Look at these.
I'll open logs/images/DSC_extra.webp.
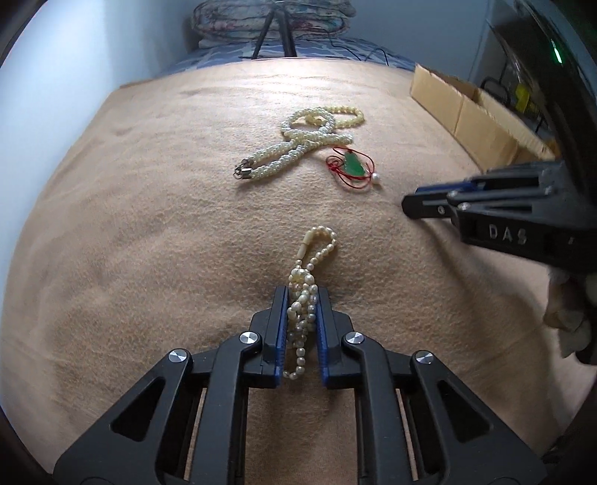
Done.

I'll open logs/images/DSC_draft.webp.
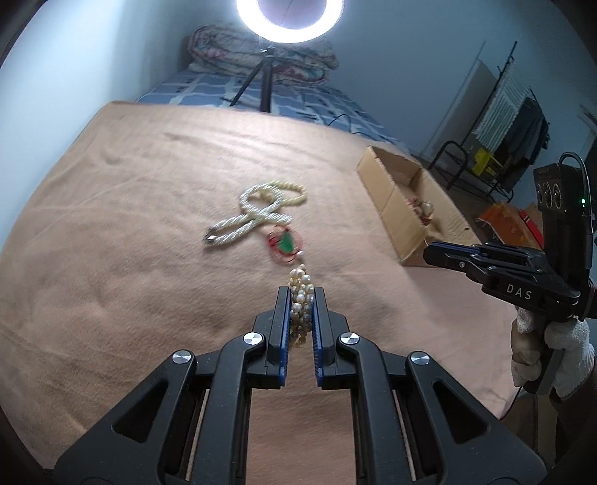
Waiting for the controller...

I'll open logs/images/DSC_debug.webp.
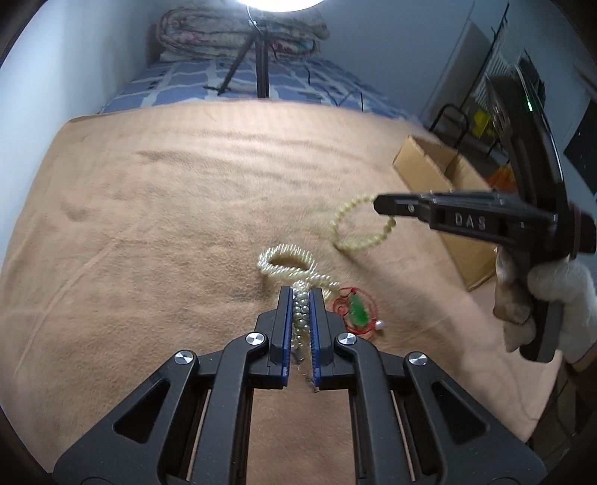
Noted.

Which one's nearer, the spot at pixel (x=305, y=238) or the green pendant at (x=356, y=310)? The green pendant at (x=356, y=310)
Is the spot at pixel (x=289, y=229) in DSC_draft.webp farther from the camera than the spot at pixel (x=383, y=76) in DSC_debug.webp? Nope
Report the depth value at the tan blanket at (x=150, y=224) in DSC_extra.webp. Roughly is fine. Roughly 14 cm
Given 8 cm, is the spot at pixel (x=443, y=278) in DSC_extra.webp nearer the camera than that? Nope
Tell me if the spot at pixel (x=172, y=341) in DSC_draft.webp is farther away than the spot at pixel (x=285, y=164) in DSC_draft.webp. Nope
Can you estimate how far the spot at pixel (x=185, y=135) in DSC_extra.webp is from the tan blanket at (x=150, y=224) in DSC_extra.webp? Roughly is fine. Roughly 12 cm
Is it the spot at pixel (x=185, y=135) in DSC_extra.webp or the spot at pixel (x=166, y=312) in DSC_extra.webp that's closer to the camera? The spot at pixel (x=166, y=312) in DSC_extra.webp
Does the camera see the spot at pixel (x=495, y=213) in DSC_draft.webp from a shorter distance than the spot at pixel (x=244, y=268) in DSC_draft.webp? Nope
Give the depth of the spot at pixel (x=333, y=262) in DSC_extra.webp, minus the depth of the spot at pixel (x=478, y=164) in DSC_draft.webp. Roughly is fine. -157 cm
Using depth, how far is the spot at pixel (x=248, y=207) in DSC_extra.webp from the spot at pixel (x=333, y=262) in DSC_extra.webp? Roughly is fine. Roughly 7 cm
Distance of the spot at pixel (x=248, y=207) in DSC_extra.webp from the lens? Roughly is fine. Roughly 15 cm
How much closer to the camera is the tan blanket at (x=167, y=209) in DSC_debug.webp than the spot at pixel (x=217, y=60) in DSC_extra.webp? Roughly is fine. 29 cm
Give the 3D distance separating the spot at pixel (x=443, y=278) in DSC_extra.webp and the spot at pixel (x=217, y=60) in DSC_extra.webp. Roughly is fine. Roughly 73 cm
